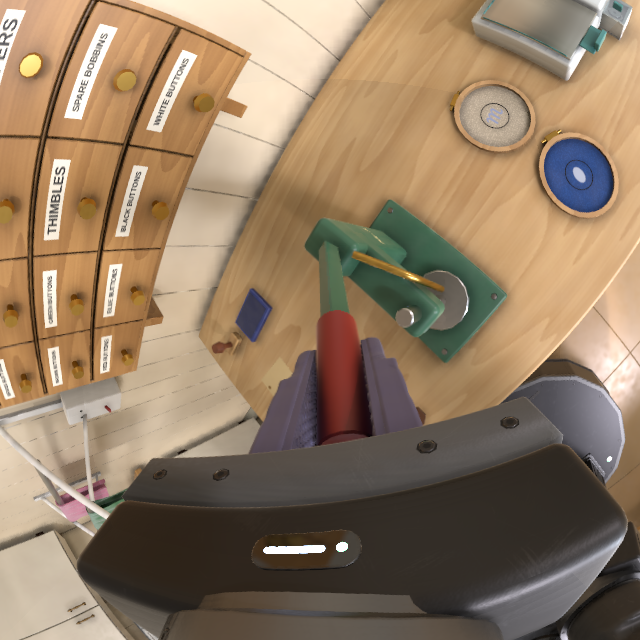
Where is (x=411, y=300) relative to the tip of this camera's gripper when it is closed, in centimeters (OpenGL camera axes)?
(7.9, 4.5, -11.6)

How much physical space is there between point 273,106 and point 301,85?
73 millimetres

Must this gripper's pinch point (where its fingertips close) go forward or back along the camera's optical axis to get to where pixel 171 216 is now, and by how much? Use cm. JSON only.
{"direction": "forward", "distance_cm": 16.2}

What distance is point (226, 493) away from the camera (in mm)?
61

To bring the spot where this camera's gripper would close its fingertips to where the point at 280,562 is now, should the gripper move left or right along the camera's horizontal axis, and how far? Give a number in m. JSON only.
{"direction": "left", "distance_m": 0.020}

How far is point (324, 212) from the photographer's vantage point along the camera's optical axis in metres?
0.525

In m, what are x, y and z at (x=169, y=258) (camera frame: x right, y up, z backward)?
(-0.310, 0.127, -0.573)

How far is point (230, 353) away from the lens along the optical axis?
0.706 metres

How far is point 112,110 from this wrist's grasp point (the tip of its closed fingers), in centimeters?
30.3

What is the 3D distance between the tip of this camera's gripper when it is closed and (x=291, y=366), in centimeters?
45.4

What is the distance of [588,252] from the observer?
30.0 centimetres

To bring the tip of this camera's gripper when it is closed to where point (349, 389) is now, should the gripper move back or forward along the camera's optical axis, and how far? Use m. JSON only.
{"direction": "back", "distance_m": 0.050}

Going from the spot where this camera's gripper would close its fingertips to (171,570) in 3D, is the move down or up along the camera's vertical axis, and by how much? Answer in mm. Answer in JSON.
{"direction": "down", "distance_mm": 20}

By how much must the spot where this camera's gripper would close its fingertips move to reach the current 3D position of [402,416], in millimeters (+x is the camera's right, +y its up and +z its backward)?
(13, -5, 91)

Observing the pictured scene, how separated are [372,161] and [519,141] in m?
0.240

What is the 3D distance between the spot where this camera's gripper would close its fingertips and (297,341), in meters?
0.427

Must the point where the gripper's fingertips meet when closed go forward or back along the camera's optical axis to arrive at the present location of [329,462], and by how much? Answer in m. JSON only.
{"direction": "back", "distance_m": 0.118}

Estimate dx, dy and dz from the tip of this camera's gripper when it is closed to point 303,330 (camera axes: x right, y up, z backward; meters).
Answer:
(-0.045, 0.005, -0.410)

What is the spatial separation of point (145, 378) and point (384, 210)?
0.775 metres

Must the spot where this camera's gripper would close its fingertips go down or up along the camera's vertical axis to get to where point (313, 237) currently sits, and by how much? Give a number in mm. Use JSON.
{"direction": "up", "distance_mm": 115}
